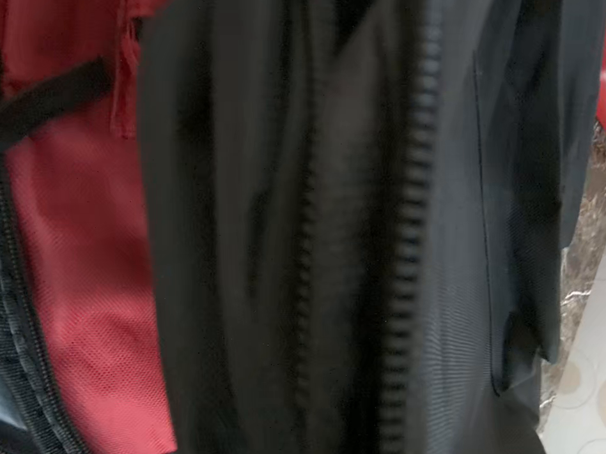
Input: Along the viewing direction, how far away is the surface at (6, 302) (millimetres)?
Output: About 156mm.
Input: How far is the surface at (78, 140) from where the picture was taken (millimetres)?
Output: About 166mm.
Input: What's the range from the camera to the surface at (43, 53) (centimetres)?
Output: About 15.3cm.
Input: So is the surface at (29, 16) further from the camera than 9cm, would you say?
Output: Yes.
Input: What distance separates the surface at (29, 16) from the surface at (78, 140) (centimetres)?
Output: About 3.6cm.
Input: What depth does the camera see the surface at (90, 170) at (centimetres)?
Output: About 17.0cm.
